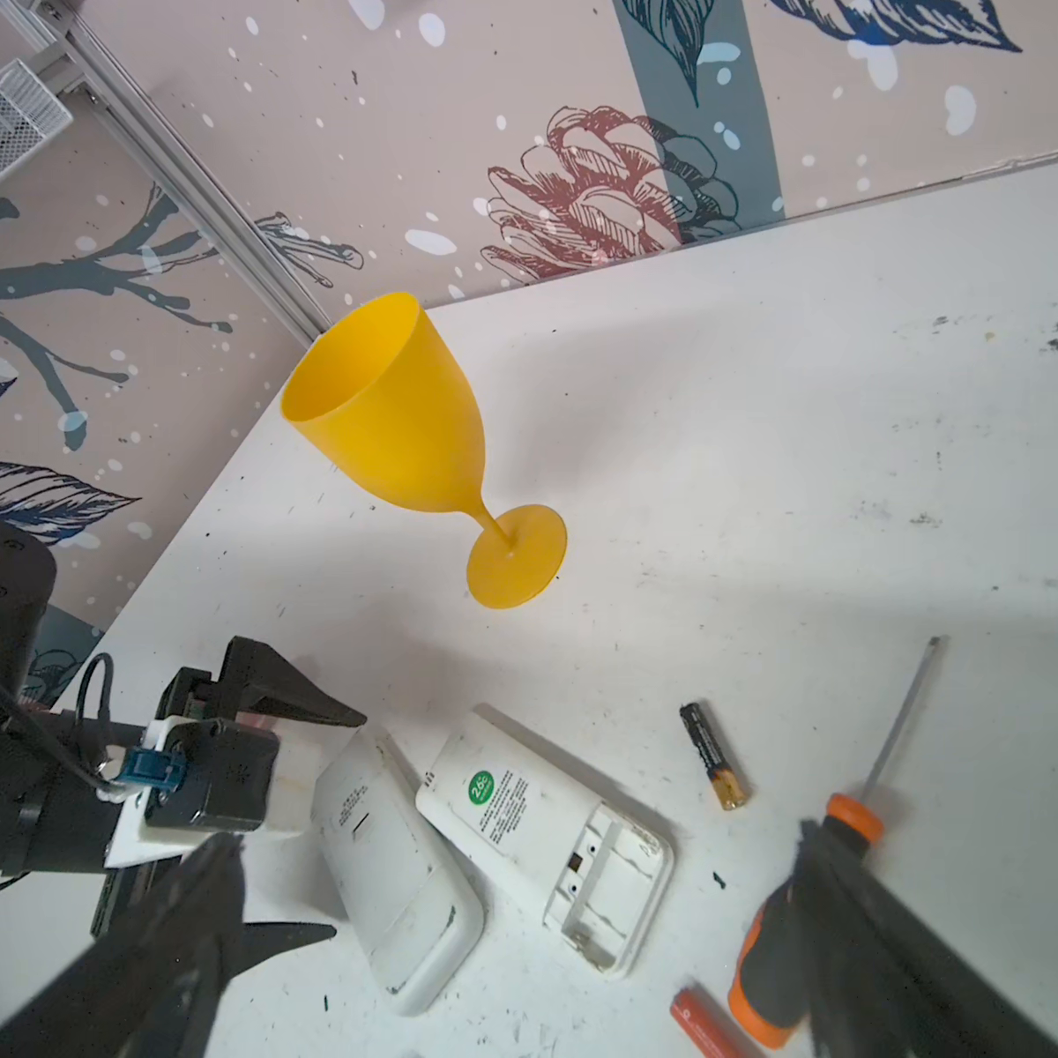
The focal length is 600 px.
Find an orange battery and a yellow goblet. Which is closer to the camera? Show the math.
Orange battery: pixel (705, 1021), depth ≈ 20.8 cm
Yellow goblet: pixel (399, 413), depth ≈ 26.6 cm
Compare the depths: 20.8 < 26.6
Closer: orange battery
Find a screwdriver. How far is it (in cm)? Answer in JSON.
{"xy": [770, 962], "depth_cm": 19.5}
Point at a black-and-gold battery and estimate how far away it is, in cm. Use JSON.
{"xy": [714, 756], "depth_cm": 25.2}
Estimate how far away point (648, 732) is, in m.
0.283
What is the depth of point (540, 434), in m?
0.450
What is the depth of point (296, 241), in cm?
75.5
